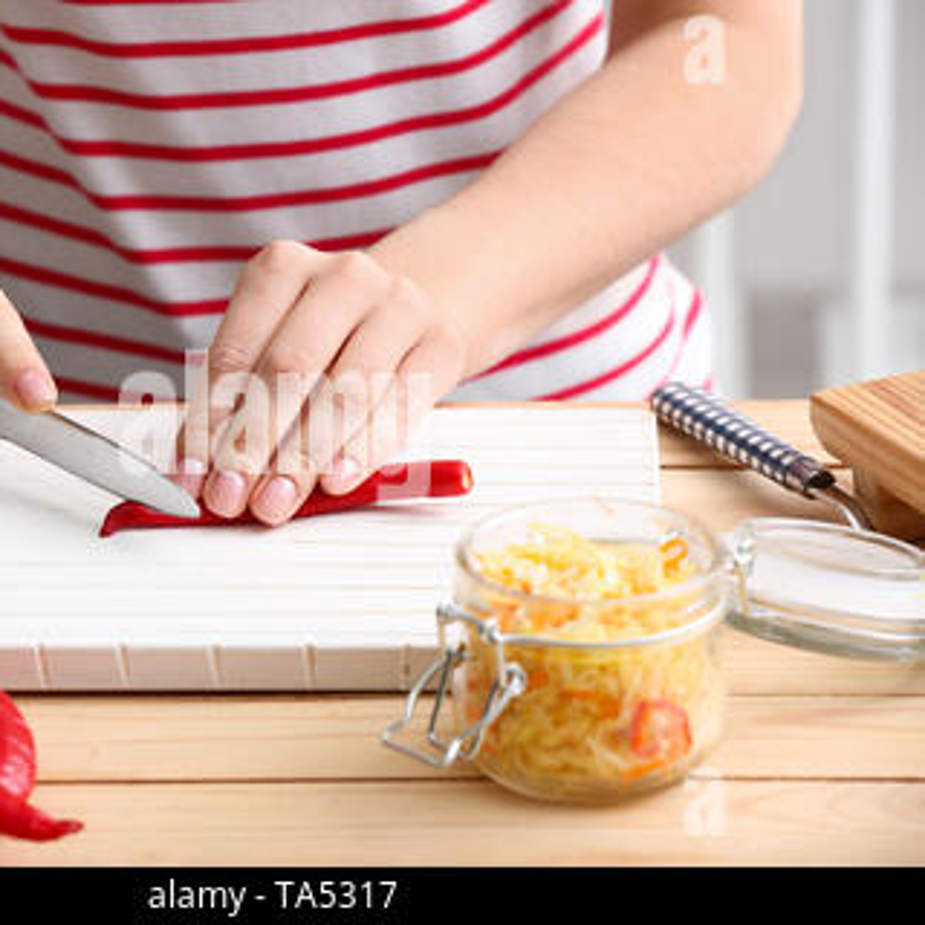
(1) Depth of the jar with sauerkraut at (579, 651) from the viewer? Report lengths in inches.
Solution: 27.3 inches.
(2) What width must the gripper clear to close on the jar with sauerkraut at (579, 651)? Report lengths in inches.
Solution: 3.5 inches.
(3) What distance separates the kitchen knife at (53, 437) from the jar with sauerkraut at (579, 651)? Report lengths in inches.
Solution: 10.3 inches.
